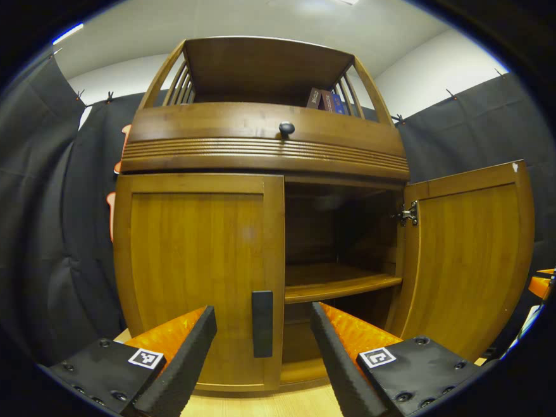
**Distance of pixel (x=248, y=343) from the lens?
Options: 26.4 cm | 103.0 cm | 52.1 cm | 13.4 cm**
26.4 cm

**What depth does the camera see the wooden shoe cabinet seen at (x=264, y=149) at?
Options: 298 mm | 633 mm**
298 mm

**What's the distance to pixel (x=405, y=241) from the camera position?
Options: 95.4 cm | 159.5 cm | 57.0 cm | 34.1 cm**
34.1 cm

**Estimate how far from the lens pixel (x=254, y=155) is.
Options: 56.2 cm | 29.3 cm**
29.3 cm

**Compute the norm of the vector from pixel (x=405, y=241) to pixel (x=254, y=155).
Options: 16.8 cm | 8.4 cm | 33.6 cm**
33.6 cm

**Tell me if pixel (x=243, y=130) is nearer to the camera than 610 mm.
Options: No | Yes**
Yes

